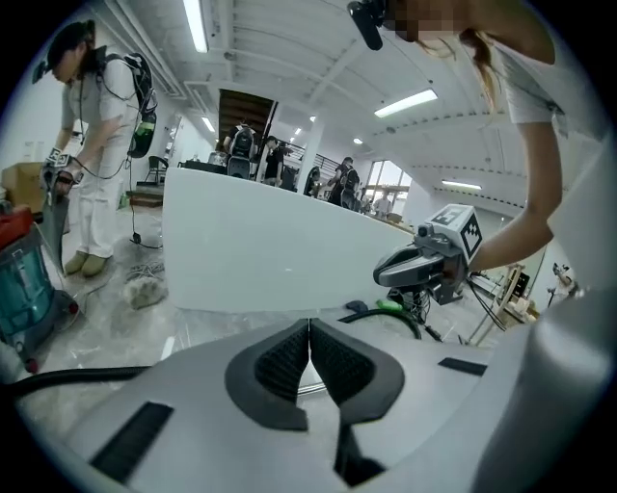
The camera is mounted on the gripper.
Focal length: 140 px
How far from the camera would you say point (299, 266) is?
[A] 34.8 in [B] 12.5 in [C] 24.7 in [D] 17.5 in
C
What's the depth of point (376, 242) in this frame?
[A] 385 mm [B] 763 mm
B
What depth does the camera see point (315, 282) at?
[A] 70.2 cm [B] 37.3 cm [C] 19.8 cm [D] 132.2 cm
A
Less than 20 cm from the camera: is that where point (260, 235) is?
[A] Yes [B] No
B
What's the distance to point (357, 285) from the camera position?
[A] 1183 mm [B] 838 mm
B
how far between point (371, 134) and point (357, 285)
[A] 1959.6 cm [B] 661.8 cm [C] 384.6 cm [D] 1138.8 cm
C
